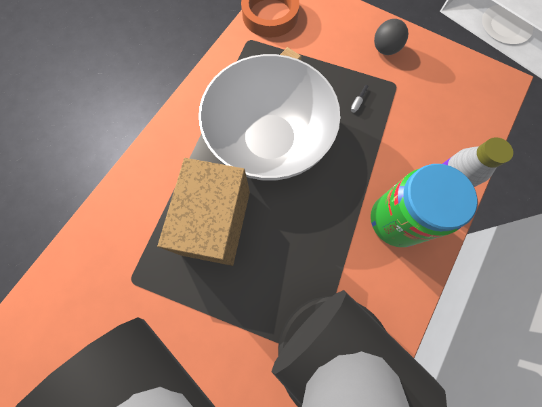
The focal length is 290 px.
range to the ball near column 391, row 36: 467mm
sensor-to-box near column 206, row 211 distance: 337mm
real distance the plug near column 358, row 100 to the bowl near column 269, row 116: 145mm
